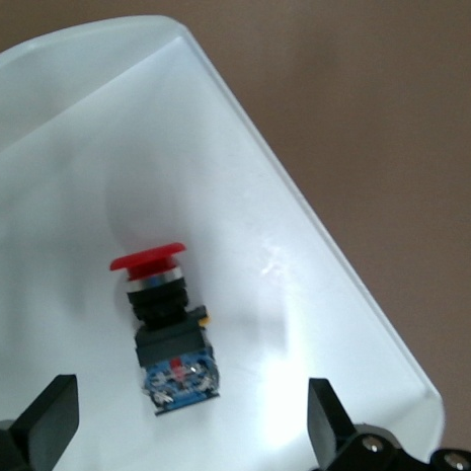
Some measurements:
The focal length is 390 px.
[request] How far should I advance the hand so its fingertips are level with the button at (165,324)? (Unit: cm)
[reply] 4.0 centimetres or so.
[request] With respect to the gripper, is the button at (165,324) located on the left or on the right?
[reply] Left, as far as I can tell.
